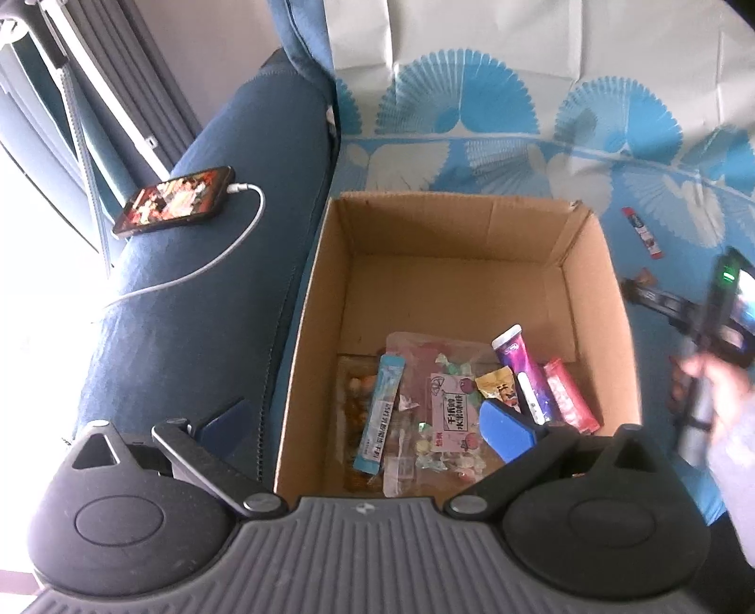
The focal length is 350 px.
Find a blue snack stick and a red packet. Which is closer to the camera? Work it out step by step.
Blue snack stick: pixel (391, 365), depth ≈ 32.4 cm
Red packet: pixel (570, 401), depth ≈ 28.6 cm
Comparison: 28.6 < 32.4
Closer to the camera: red packet
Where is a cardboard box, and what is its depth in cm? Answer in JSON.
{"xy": [444, 265], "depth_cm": 41.4}
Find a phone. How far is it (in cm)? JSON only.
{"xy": [195, 197], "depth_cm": 32.8}
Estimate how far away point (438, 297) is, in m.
0.396
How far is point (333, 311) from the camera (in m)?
0.366
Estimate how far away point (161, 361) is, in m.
0.269
